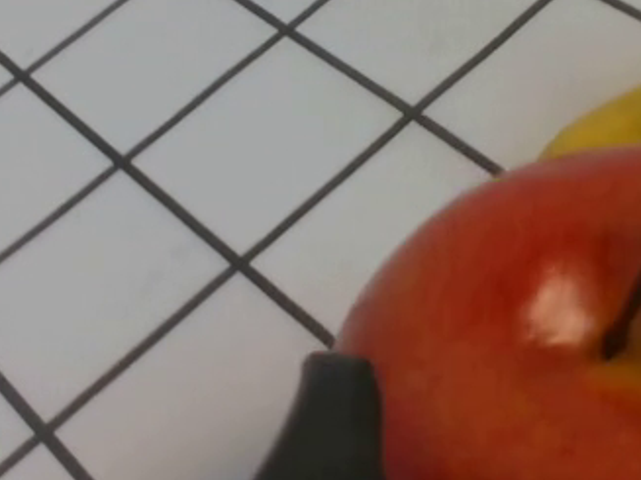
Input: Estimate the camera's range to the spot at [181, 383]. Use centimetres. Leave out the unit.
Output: 23.4
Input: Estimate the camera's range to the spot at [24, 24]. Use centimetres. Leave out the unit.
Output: 30.3
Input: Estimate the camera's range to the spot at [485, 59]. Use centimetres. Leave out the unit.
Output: 26.3
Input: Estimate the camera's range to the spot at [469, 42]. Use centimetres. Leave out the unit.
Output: 26.6
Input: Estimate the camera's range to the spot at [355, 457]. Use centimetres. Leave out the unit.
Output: 9.4
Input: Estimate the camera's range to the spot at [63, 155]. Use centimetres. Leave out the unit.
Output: 27.5
